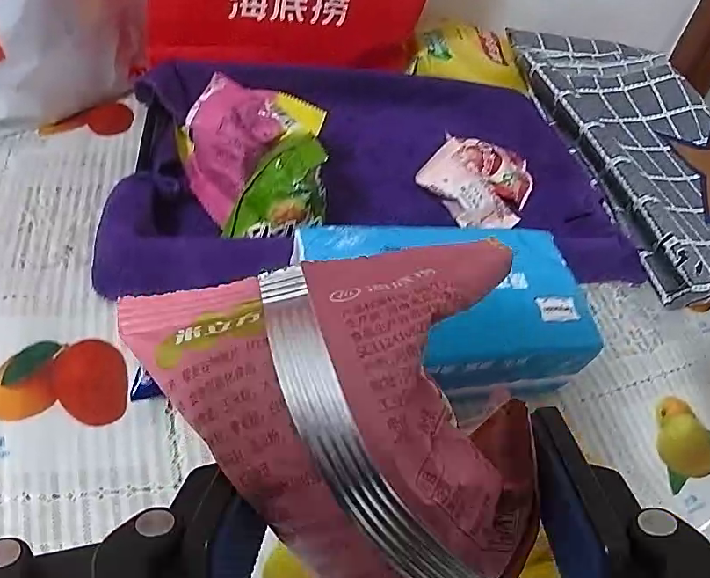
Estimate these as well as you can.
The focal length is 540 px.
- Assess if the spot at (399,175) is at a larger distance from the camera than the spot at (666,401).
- yes
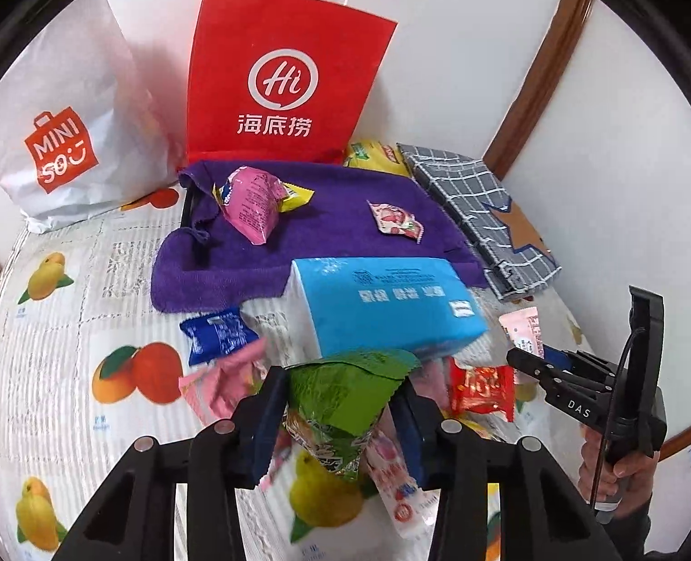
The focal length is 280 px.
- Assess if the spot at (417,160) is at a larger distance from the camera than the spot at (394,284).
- yes
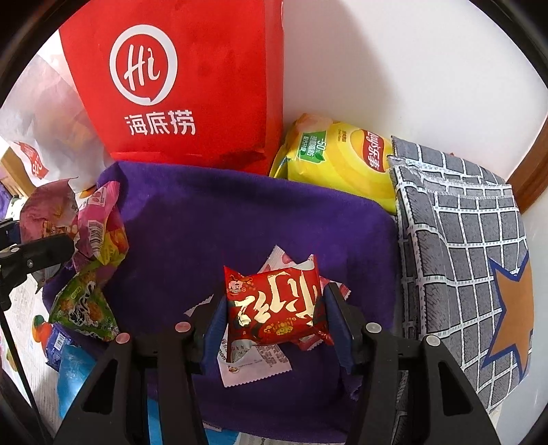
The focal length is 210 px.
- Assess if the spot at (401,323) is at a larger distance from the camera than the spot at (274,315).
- yes
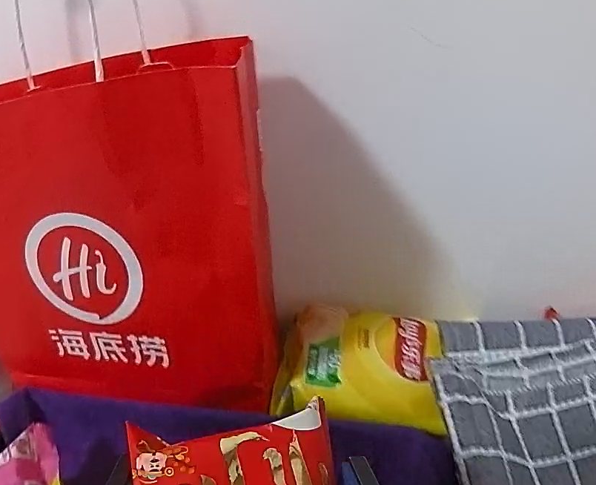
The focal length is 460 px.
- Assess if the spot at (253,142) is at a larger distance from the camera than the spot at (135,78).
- yes
